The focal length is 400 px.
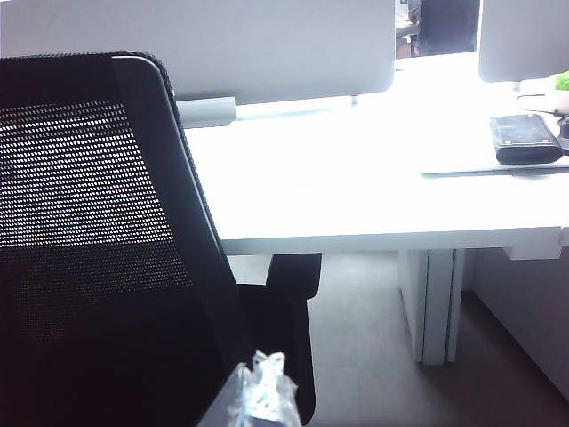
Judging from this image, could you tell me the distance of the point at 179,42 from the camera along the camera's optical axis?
1054 millimetres

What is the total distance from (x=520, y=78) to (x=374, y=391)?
914 mm

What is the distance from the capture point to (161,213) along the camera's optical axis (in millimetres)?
375

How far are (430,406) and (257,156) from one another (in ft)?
2.70

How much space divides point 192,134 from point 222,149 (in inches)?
7.29

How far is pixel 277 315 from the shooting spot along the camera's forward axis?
0.60m

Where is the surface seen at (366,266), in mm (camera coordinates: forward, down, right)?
(1688, 226, 322)

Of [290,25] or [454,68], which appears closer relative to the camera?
[290,25]

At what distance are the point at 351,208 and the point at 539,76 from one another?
786 mm

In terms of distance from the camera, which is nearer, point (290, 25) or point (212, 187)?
point (212, 187)

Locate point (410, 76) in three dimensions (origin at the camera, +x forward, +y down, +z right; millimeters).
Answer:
(1324, -441, 394)

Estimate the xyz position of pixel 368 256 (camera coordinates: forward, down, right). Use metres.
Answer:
(1.746, 0.192, 0.341)

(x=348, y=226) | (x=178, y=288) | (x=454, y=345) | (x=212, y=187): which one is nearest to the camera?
(x=178, y=288)

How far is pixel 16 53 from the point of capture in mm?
1097

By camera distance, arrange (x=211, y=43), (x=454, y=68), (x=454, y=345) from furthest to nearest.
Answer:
1. (x=454, y=68)
2. (x=454, y=345)
3. (x=211, y=43)

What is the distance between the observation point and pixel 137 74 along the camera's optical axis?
30.5cm

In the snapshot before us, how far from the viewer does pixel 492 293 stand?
1362 millimetres

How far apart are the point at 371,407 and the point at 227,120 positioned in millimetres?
867

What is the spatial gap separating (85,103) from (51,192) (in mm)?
100

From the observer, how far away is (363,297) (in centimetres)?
151.6

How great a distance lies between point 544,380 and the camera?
44.05 inches

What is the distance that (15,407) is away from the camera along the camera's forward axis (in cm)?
55.5
